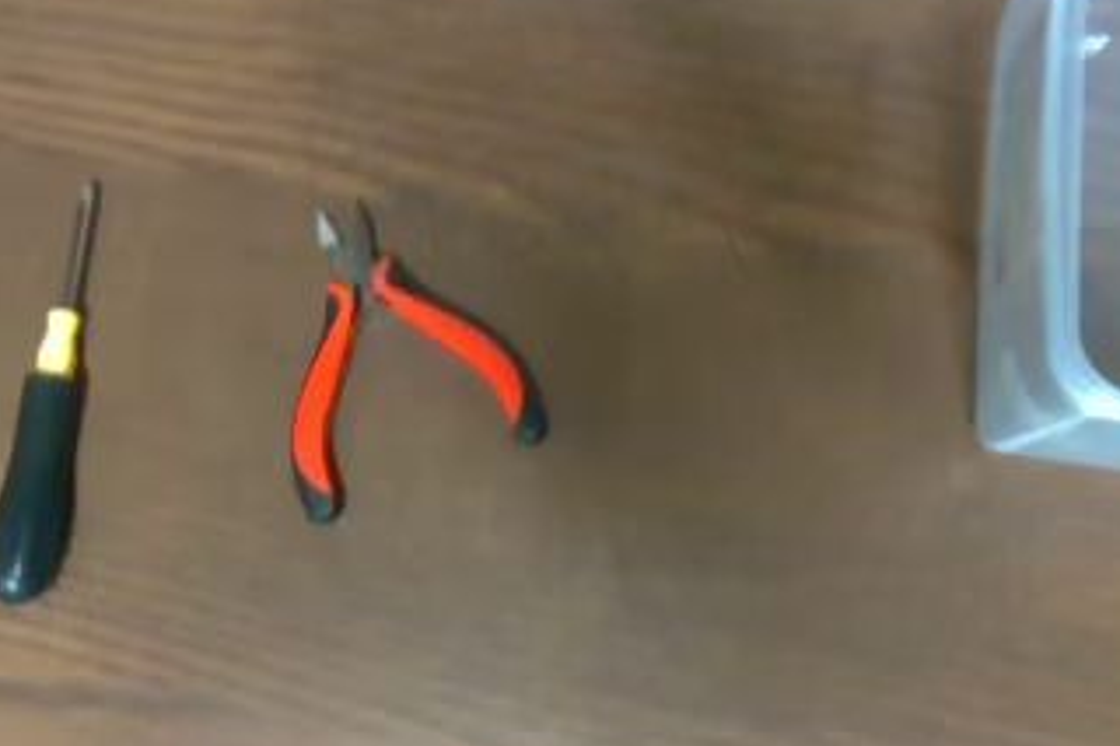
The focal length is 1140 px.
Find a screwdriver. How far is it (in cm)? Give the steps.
Pixel: (33, 513)
Endpoints: (16, 600), (99, 184)
Apparent size = √((99 - 16)² + (600 - 184)²) = 424 px
Physical size ≈ 15.1 cm
Distance from the camera = focal length · physical size / apparent size = 1140 · 15.1 / 424 = 40.6 cm
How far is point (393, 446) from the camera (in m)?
0.381
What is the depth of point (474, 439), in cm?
38.0
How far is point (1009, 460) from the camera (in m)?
0.366
